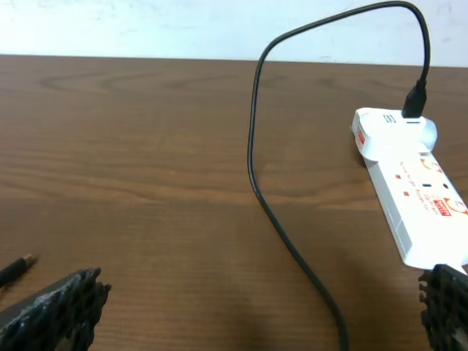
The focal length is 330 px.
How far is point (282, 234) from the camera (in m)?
0.269
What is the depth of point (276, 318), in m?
0.217
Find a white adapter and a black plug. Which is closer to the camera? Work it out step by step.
White adapter: at (439, 237), depth ~ 23.5 cm
Black plug: at (417, 96), depth ~ 29.9 cm
Compare the depths: 23.5 < 29.9
Closer to the camera: white adapter
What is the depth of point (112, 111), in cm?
42.9
